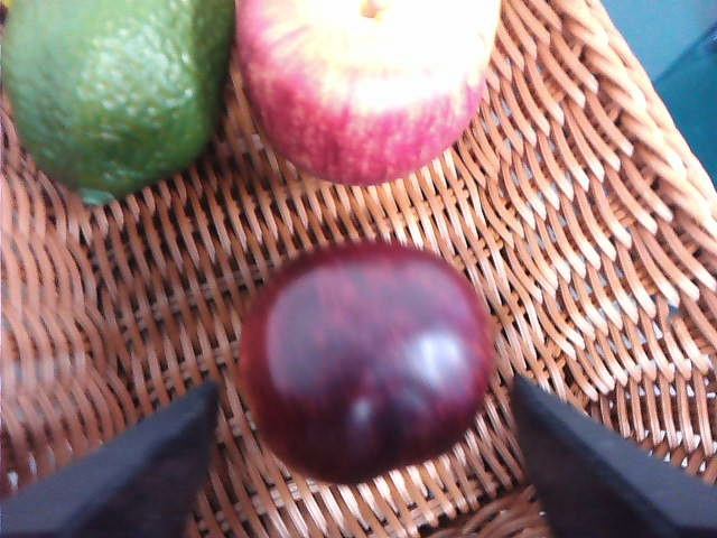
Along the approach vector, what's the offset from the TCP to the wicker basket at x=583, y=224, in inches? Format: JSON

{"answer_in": 1.8}

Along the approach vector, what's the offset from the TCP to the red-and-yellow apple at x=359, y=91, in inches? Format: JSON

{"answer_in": 0.8}

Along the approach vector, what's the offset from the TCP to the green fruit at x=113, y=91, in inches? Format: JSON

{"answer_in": 1.1}

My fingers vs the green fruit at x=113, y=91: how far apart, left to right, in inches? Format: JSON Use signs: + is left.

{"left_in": 2.5}

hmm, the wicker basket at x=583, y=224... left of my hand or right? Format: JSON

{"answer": "right"}

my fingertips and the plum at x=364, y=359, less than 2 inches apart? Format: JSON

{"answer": true}

